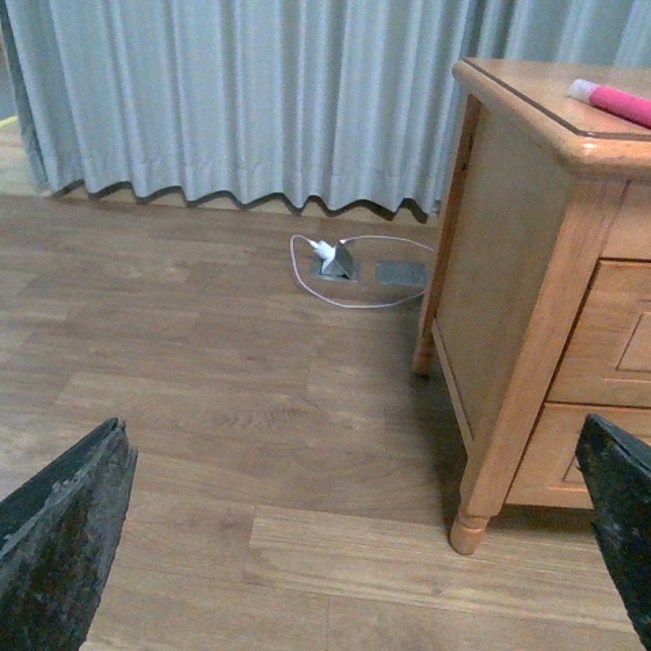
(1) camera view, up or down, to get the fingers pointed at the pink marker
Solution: up
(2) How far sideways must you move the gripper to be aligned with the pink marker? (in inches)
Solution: right by 9.8
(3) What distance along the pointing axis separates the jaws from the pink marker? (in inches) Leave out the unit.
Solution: 13.6
